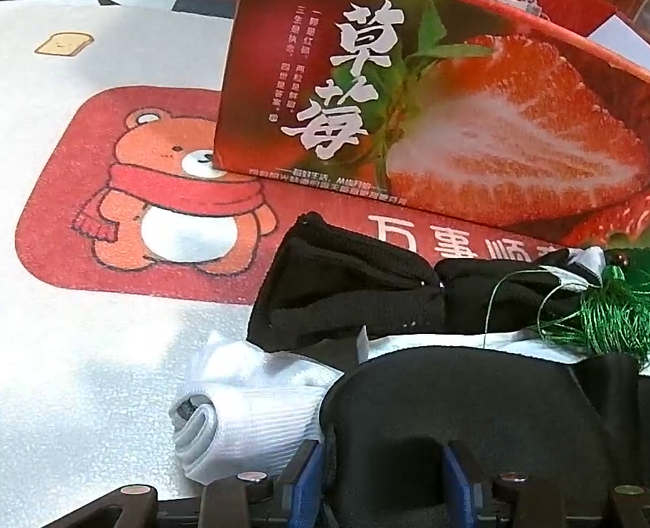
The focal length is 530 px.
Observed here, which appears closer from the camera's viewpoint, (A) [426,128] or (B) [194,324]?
(B) [194,324]

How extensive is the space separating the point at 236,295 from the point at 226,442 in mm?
89

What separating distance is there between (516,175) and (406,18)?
0.110m

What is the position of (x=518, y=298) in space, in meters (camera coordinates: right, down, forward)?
(0.080, 0.013, 0.208)

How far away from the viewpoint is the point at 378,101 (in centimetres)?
25.1

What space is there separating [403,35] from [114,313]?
0.569ft

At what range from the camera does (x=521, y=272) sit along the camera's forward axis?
0.721 feet

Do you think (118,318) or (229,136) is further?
(229,136)

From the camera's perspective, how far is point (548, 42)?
220 millimetres

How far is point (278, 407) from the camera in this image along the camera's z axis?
154mm

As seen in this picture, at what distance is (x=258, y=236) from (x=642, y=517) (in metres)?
0.213

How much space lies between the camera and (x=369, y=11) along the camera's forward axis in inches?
8.55

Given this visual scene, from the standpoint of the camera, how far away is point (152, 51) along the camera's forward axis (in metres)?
0.371

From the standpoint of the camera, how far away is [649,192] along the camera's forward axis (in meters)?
0.279

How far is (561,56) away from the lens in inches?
8.85

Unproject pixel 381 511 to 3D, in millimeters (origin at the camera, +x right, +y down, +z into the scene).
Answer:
(14, 67, 132)

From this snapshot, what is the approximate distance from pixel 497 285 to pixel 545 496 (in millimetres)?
137

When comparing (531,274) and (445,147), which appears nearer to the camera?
(531,274)

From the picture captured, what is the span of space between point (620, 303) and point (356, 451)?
144 mm

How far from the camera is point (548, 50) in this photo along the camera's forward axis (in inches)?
8.79

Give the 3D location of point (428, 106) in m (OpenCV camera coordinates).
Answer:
(0.049, -0.078, 0.251)

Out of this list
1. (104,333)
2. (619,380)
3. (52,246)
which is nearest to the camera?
(619,380)

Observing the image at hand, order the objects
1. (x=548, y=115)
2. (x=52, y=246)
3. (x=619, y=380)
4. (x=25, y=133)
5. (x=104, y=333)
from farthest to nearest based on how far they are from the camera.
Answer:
(x=25, y=133) → (x=548, y=115) → (x=52, y=246) → (x=104, y=333) → (x=619, y=380)
